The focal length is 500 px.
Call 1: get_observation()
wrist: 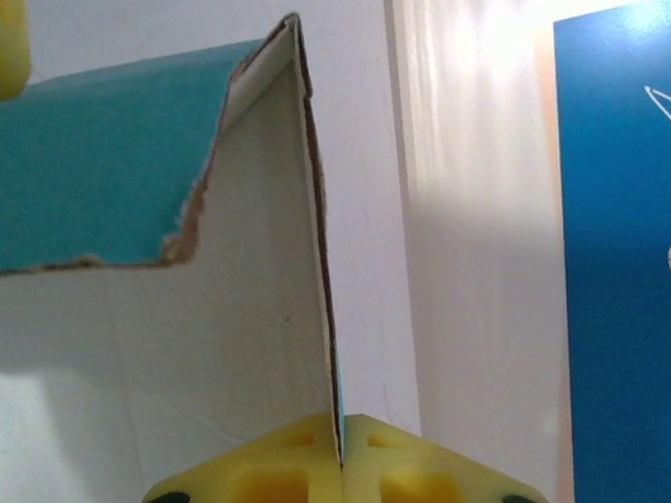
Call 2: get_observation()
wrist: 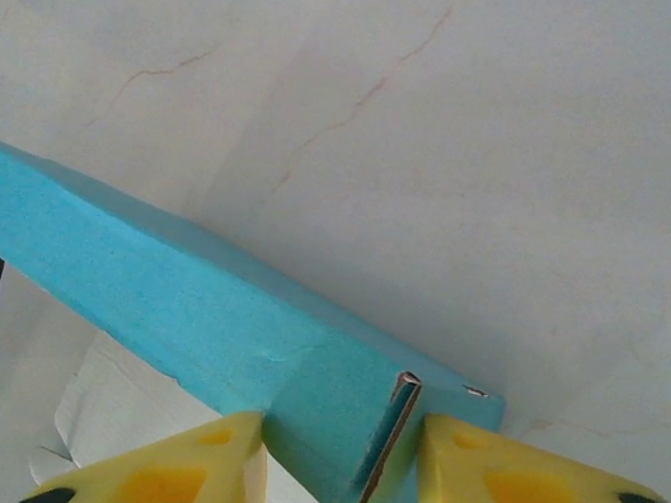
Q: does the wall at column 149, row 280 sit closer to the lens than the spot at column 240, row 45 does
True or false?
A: True.
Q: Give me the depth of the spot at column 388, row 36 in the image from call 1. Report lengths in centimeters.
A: 43.7
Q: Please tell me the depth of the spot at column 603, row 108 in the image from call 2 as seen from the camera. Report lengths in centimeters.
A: 19.2
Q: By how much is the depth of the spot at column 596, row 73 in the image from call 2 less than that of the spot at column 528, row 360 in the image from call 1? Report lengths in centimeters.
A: 23.0
